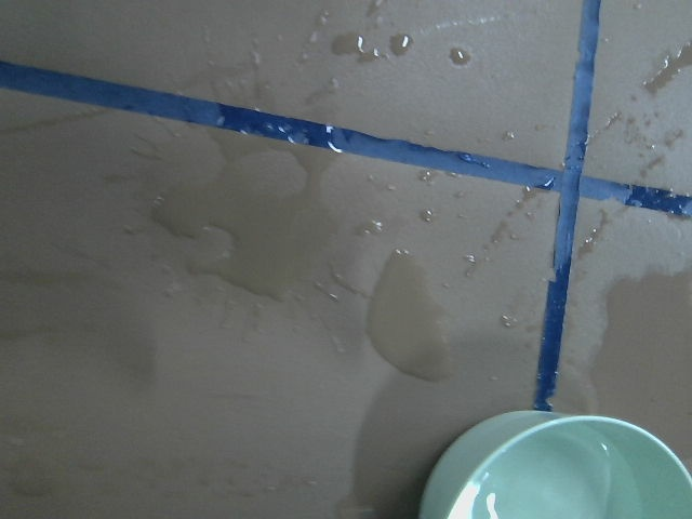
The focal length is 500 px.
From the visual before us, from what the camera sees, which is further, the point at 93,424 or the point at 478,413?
the point at 478,413

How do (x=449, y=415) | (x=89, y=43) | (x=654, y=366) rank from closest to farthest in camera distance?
(x=89, y=43), (x=449, y=415), (x=654, y=366)

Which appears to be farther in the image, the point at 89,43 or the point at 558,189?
the point at 558,189

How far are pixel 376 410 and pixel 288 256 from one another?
0.078 metres

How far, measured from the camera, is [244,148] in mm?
206

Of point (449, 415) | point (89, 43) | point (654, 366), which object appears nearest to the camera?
point (89, 43)

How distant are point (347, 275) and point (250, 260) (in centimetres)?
4.2

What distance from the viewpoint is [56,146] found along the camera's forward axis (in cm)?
19.2

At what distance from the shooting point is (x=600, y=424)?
19.5 cm

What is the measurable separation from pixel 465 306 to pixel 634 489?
10.8 cm

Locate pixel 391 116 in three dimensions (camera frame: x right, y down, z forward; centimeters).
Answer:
(2.0, -6.3, 21.8)

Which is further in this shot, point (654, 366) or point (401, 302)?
point (654, 366)

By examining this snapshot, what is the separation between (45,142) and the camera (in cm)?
19.2

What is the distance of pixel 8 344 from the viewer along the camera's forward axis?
19.1 centimetres

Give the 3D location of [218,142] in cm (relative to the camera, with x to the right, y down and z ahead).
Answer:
(-5.2, -4.9, 20.4)

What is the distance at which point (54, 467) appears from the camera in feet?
0.641

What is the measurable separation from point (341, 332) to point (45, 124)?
0.465 feet

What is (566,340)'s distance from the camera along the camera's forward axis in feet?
0.778

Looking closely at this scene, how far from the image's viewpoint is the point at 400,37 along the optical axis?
0.714ft

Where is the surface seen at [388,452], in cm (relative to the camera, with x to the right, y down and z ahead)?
(1.9, 8.4, 22.2)

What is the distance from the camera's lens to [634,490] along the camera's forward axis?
220 mm

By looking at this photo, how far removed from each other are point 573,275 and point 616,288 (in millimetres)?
24

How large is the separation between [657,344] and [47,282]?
0.276 meters
